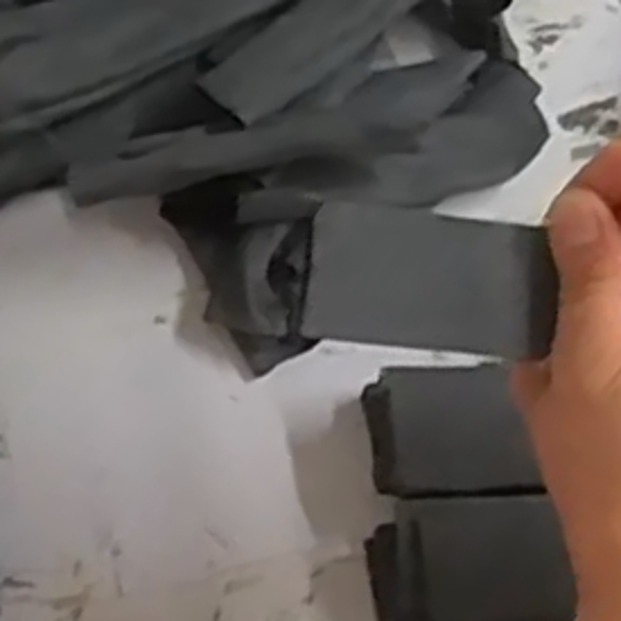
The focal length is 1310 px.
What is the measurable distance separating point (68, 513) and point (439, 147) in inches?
9.12

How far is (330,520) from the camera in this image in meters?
0.552

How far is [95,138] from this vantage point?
0.606 m

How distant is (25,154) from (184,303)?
0.094m

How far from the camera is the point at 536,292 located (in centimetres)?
40.3

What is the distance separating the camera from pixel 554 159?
2.049ft

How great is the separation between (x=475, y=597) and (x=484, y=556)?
0.054 ft

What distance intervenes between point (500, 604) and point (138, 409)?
0.181m

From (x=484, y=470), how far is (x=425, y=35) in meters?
0.242

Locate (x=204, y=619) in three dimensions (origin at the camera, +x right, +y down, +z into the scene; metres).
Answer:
(-0.044, 0.129, 0.540)

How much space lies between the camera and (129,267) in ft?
1.985

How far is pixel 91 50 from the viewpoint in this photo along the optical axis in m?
0.597

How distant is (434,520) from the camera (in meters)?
0.515

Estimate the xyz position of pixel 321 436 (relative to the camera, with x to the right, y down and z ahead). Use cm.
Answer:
(0.5, 5.6, 57.0)

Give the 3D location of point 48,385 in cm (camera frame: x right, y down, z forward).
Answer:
(-11.6, 3.4, 58.6)

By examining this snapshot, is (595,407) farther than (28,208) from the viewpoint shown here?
No

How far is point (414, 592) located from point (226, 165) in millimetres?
194

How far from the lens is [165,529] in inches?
21.87

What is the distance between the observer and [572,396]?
376mm
